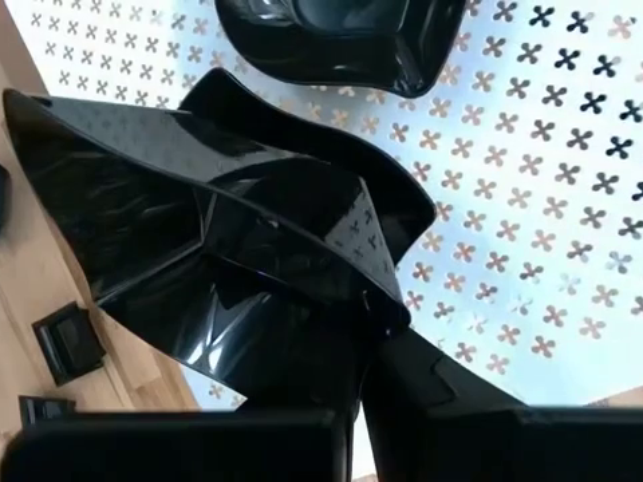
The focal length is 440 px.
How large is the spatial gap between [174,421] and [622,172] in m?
0.15

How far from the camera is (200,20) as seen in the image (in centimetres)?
17.3

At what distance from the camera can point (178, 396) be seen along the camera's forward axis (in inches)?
14.34

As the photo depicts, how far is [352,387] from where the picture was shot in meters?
0.07

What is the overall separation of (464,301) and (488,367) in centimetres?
2.4

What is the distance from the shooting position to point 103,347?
0.39m

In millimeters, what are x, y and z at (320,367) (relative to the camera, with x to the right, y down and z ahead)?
(0, 20, 69)

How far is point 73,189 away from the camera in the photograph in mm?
104

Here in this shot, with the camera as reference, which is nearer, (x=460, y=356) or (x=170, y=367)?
(x=460, y=356)

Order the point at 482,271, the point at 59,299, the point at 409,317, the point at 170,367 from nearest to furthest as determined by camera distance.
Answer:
the point at 409,317
the point at 482,271
the point at 170,367
the point at 59,299

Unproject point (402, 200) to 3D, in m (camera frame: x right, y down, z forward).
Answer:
(0.024, -0.012, 0.127)

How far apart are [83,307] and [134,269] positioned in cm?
32.9

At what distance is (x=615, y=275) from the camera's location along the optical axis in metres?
0.14

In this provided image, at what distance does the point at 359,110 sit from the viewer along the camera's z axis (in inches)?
6.19

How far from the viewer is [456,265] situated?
151 millimetres

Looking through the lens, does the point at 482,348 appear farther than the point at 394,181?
Yes

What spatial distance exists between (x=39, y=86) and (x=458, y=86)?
390mm
